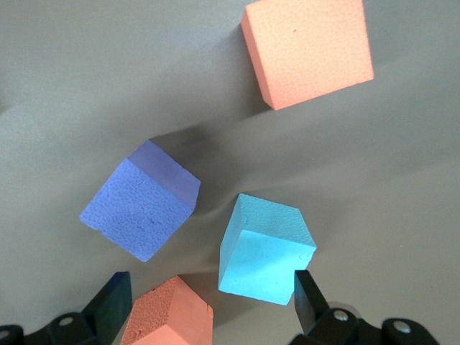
aligned with the orange block at 168,316 within 4.8 centimetres?
no
How far away is the blue block at 266,248 from the hand's fingertips, in centimetres? Just the number.
5.4
What is the depth gap between the gripper fingertips and the orange block at 168,316, along the approach direction only, in centimetres? Just the number.
7.2
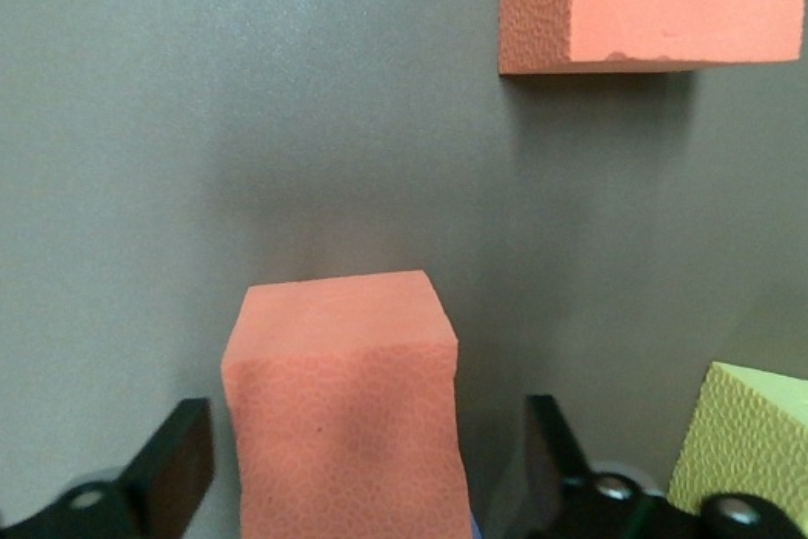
How far away is the orange block at 348,419 from the hand's fingertips, in centimetres? Just the number.
2.3
